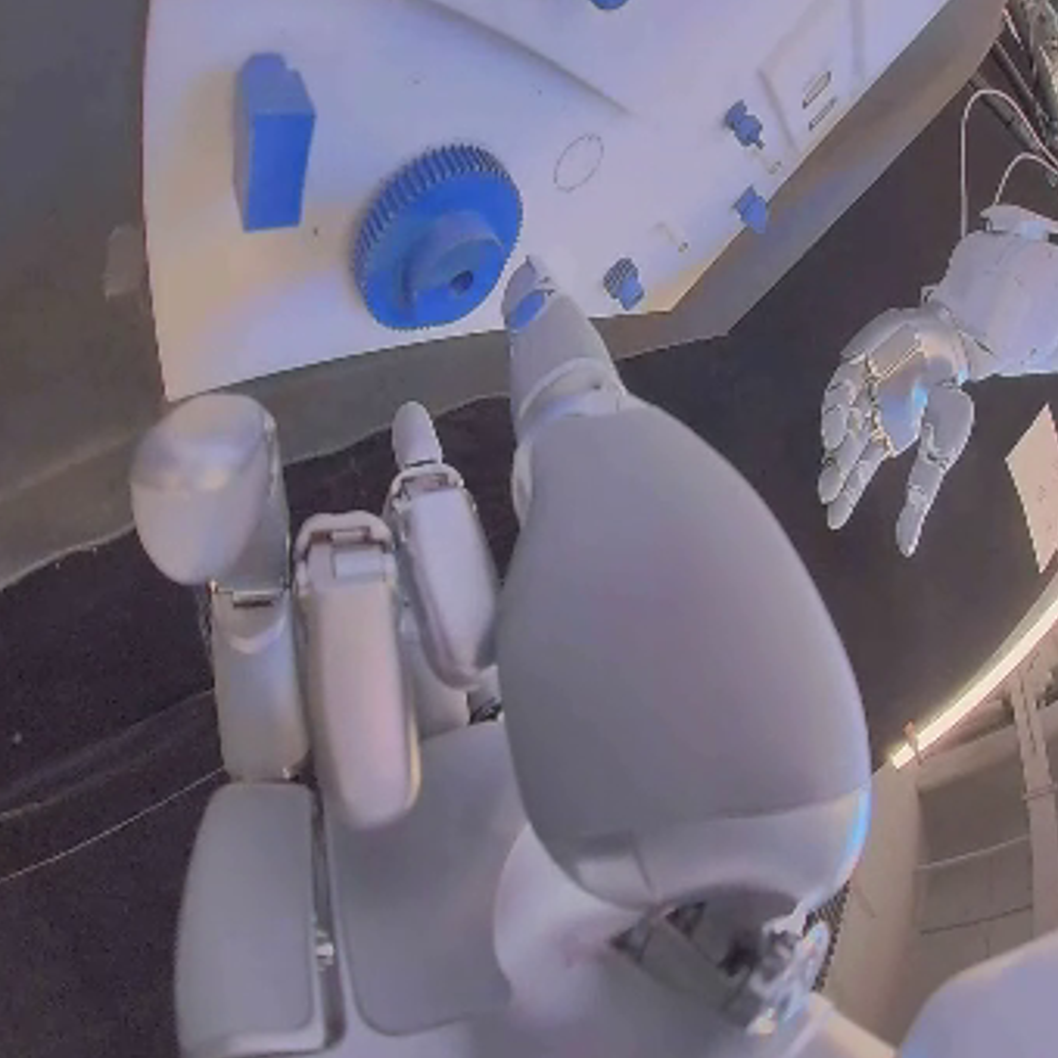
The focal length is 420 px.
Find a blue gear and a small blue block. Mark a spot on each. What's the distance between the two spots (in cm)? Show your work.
Blue gear: at (437, 238), depth ≈ 11.7 cm
Small blue block: at (272, 104), depth ≈ 5.6 cm
Offset in the image plane ≈ 1.8 cm
Depth offset = 11.7 - 5.6 = 6.1 cm
Straight-line distance = √(offset in the image plane² + depth offset²) = √(1.8² + 6.1²) = 6.4 cm
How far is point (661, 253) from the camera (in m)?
0.277
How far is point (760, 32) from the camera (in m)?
0.132
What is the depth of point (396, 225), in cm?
11.0
